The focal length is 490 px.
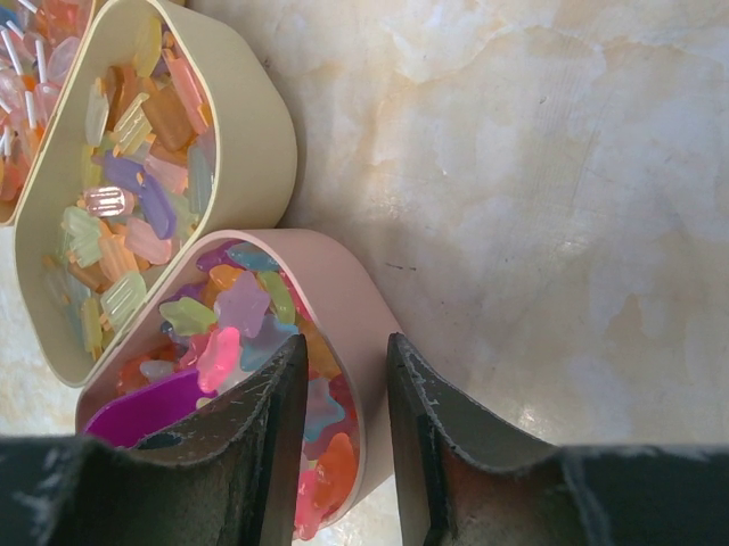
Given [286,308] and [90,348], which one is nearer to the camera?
[286,308]

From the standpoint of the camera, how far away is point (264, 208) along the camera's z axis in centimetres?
18.0

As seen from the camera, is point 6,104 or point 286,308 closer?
point 286,308

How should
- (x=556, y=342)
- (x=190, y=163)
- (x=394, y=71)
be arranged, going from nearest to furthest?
(x=556, y=342)
(x=394, y=71)
(x=190, y=163)

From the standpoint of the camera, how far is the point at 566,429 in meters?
0.14

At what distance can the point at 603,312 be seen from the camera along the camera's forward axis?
0.14 metres

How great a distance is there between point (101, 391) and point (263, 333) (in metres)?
0.11

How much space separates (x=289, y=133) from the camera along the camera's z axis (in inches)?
7.16

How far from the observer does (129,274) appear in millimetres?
225

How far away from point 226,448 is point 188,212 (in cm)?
14.9

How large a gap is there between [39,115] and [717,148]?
0.893 ft

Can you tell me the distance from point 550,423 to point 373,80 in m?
0.13

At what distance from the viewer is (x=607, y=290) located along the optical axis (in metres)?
0.14

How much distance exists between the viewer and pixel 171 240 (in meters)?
0.21

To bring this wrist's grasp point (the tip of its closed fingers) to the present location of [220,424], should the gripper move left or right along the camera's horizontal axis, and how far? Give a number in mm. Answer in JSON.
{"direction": "left", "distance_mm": 19}

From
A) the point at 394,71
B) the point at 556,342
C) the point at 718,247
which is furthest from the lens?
the point at 394,71

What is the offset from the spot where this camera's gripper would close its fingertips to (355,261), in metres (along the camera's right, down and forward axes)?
(0.002, -0.026, 0.026)

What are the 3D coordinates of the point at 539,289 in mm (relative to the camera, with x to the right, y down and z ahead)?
(51, 5, 145)

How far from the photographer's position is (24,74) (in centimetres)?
23.9

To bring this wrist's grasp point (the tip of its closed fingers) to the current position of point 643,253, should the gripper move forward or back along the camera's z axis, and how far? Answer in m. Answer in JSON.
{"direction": "back", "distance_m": 0.020}

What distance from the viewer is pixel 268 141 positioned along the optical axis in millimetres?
172

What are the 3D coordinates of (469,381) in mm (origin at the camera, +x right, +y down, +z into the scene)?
(35, 36, 162)

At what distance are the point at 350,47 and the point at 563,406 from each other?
0.14 m

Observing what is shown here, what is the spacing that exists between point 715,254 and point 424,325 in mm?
85

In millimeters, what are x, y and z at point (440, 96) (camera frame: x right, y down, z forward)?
(24, -56, 157)

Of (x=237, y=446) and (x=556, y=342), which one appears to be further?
(x=556, y=342)

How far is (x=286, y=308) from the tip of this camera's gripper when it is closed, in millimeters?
27
